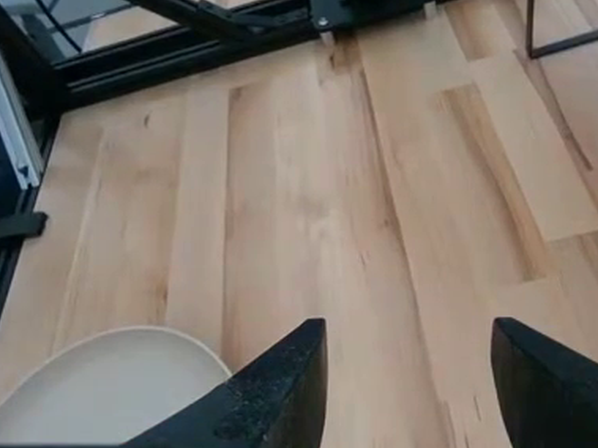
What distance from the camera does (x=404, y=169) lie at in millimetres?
407

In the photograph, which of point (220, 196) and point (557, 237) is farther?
point (220, 196)

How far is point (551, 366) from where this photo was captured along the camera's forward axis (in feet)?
0.25

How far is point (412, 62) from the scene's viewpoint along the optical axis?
483 millimetres

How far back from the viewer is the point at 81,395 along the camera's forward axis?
1.234 feet

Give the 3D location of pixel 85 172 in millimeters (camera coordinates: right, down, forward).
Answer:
(-205, -49, 534)

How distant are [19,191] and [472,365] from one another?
48.3 cm

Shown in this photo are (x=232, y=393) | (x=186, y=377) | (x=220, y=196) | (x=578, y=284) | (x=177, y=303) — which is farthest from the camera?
(x=220, y=196)

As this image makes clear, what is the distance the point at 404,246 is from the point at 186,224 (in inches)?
7.43

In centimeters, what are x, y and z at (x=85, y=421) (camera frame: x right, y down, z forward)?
(-14.3, 13.5, 36.2)

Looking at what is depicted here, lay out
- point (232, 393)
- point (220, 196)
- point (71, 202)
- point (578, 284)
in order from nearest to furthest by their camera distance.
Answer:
point (232, 393)
point (578, 284)
point (220, 196)
point (71, 202)

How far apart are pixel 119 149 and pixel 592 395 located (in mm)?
532

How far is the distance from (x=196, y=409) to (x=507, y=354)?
0.06 m

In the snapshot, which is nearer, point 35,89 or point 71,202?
point 71,202

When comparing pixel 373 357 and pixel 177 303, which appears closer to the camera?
pixel 373 357

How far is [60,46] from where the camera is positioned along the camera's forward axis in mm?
663

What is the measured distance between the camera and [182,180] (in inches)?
19.00

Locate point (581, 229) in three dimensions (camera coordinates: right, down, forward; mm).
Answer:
(192, 3, 325)

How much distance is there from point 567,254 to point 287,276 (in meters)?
0.20

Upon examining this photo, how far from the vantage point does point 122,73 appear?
0.59 meters

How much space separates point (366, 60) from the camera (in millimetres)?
505

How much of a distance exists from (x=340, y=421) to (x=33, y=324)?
27.0 cm

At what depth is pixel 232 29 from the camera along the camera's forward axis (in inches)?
21.44
